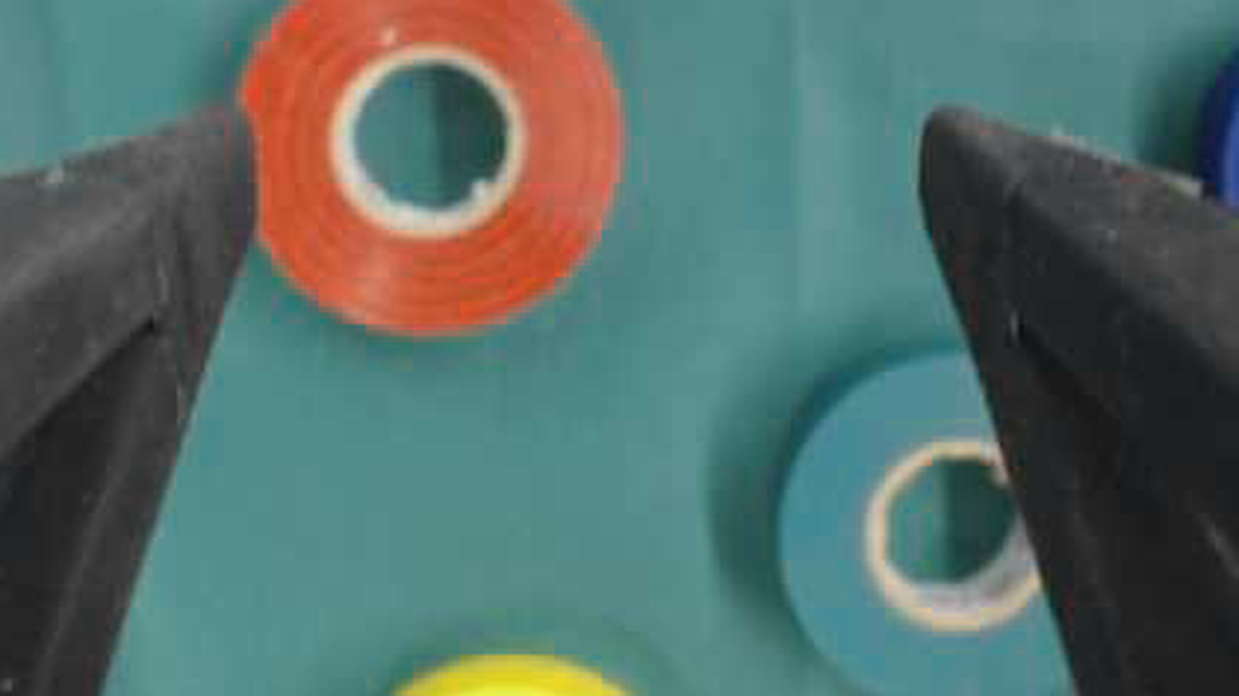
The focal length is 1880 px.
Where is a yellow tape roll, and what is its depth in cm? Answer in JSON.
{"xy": [494, 685], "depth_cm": 36.9}
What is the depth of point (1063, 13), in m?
0.386
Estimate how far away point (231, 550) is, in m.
0.383
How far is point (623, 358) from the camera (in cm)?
38.5
